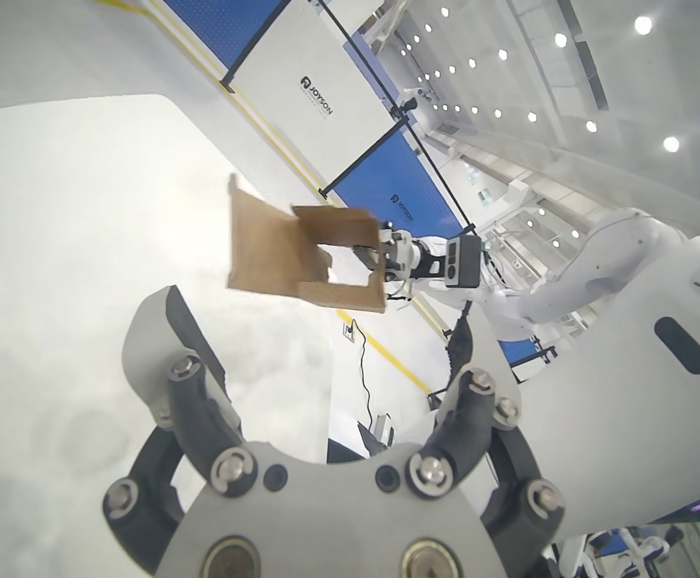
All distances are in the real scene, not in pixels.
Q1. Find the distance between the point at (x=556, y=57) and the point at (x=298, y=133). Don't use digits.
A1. Four hundred forty-two centimetres.

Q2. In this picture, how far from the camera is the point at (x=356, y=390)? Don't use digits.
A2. One hundred fifty-nine centimetres.

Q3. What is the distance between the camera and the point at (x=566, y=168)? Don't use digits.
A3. Four hundred eighty-five centimetres.

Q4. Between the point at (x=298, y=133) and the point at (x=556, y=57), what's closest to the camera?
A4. The point at (x=298, y=133).

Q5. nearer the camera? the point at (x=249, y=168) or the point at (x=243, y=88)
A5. The point at (x=249, y=168).

